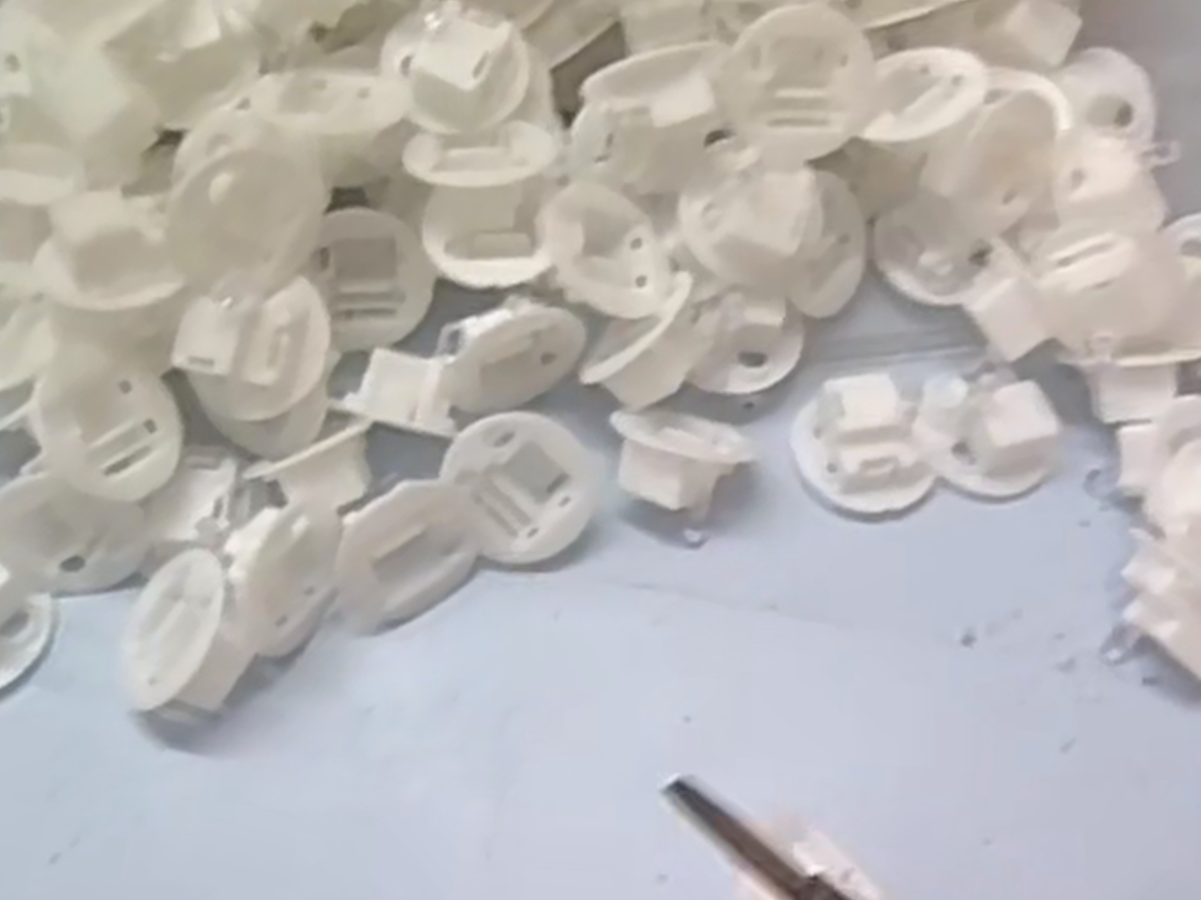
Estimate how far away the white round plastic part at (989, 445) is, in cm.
31.9
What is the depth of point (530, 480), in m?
0.303
